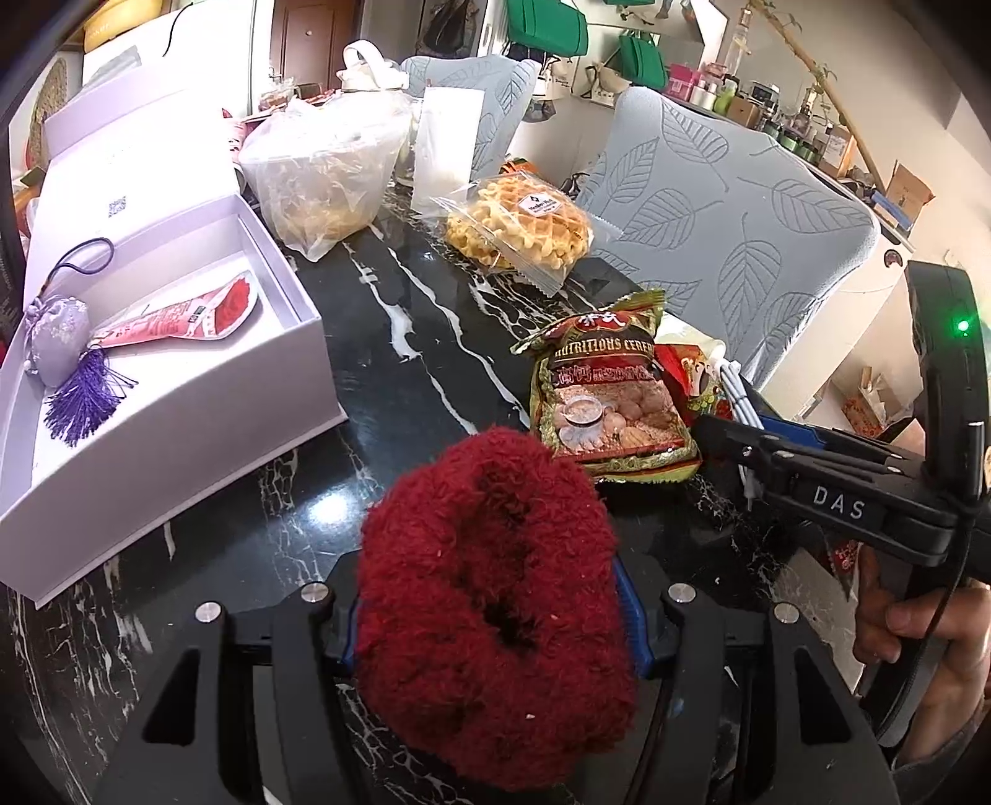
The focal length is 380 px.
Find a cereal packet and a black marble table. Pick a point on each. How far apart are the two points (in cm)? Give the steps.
Cereal packet: pixel (611, 403), depth ~ 16.2 cm
Black marble table: pixel (397, 347), depth ~ 20.3 cm
Offset across the image ~ 11.0 cm
Depth offset = 20.3 - 16.2 = 4.1 cm
Distance = sqrt(offset across the image**2 + depth offset**2) = sqrt(11.0**2 + 4.1**2) = 11.7 cm
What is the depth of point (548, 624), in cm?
7.4
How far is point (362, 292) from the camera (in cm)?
23.1
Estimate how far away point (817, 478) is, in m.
0.09
